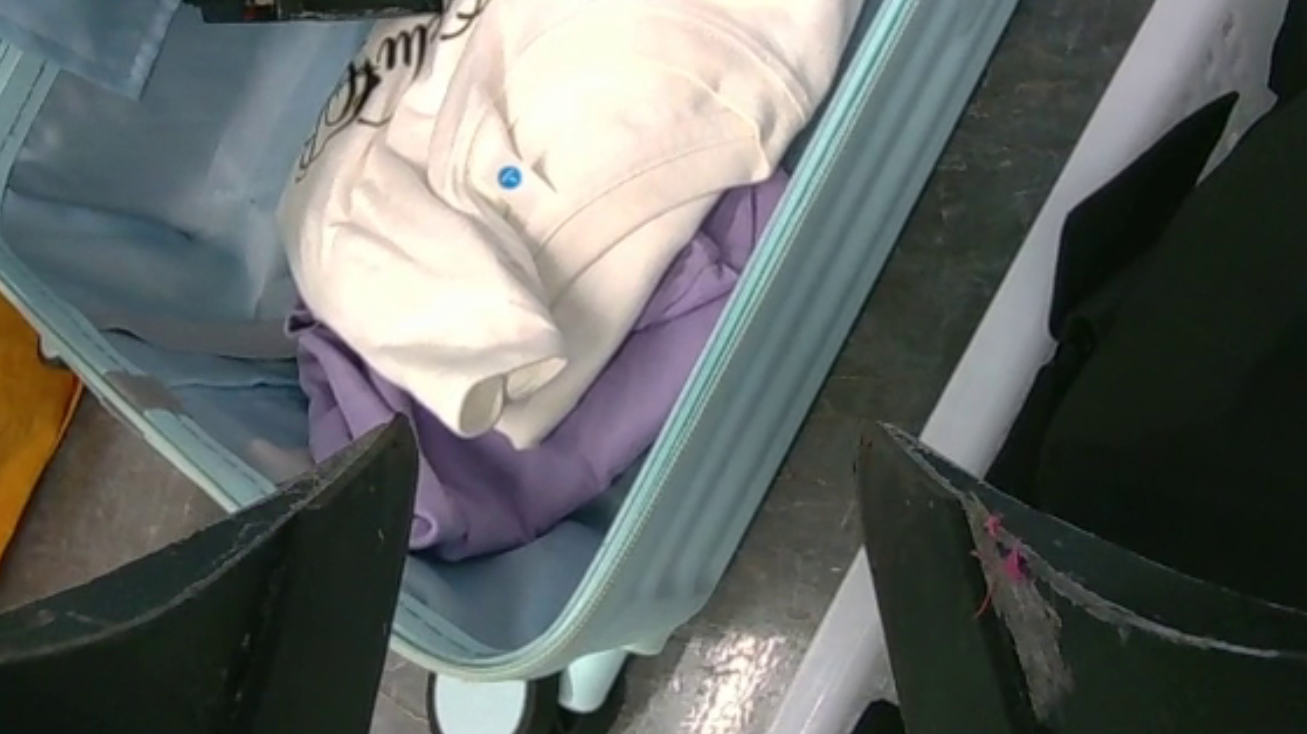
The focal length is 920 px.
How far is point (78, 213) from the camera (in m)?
0.47
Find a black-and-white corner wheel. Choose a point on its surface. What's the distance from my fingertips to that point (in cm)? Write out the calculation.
Where the fingertips would meet: pixel (636, 448), depth ≈ 14.9 cm
Black-and-white corner wheel: pixel (503, 725), depth ≈ 30.9 cm
Forward = object depth − fingertip depth = 30.9 − 14.9 = 16.0 cm
Right of the fingertips ≈ -4.7 cm
Down from the fingertips ≈ 11.7 cm
Straight-line distance = √(forward² + right² + down²) = √(16.0² + (-4.7)² + 11.7²) = 20.4 cm
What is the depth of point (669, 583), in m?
0.28
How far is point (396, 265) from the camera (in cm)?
34.3
